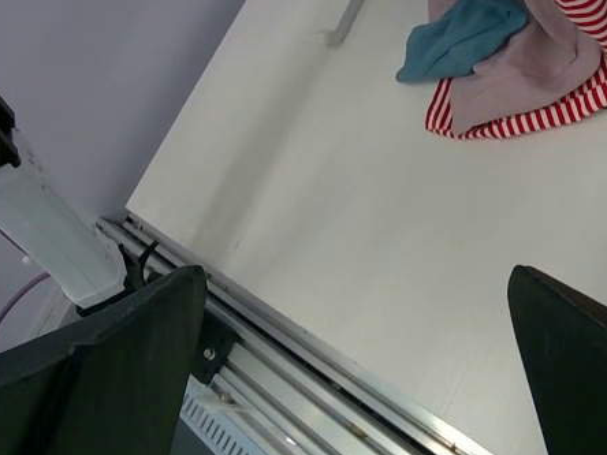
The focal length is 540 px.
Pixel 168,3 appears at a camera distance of 34.6 in.
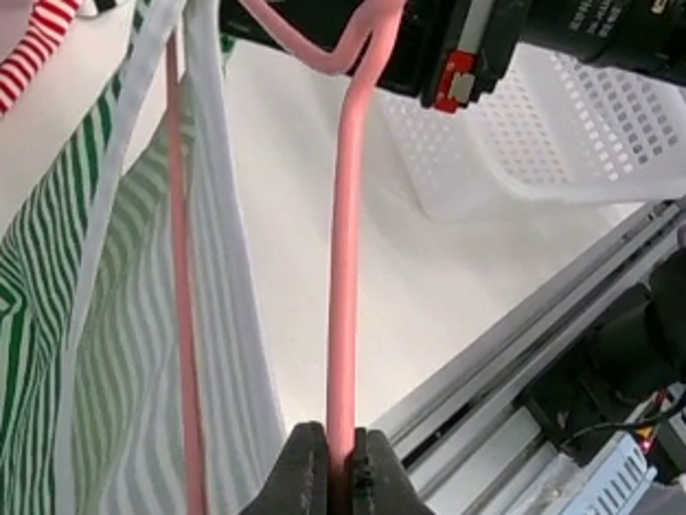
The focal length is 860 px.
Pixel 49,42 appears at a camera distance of 20.8 in.
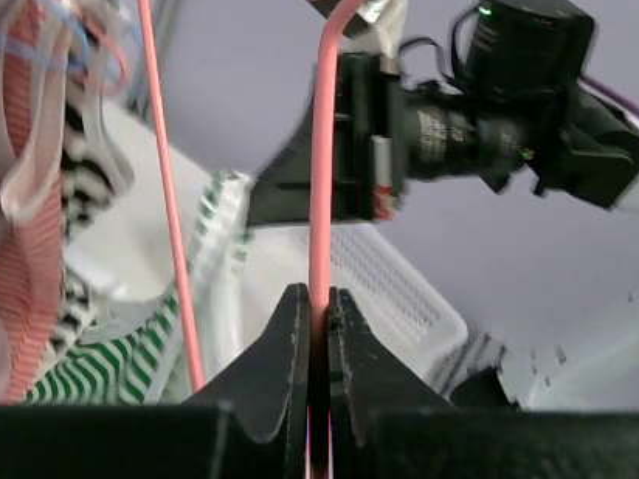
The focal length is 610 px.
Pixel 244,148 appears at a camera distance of 41.9 in.
